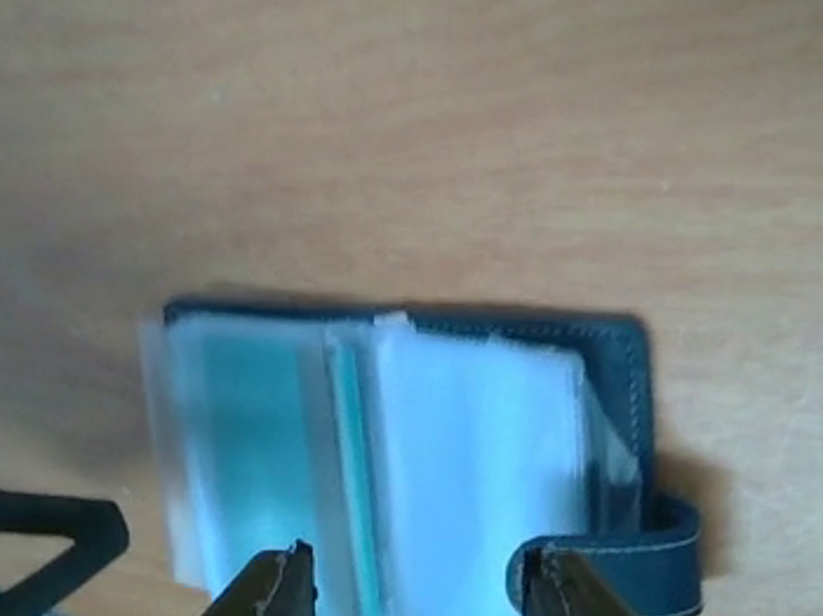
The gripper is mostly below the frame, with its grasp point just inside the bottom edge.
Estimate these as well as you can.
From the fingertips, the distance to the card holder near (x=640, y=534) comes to 4.5 inches.
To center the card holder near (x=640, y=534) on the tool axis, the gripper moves 1.9 inches to the right and 2.6 inches down.
